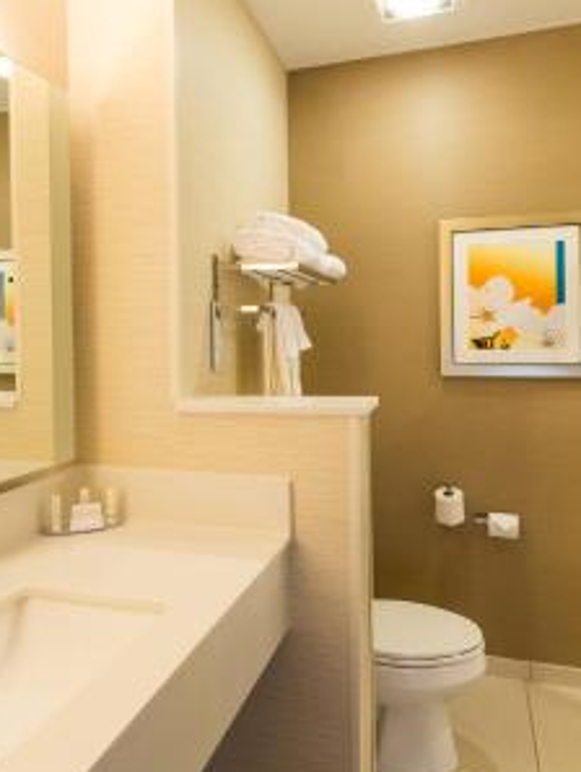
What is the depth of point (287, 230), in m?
1.897
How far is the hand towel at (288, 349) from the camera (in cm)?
206.2
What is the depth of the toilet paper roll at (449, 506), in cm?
238.5
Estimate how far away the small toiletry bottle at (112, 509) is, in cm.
161.8
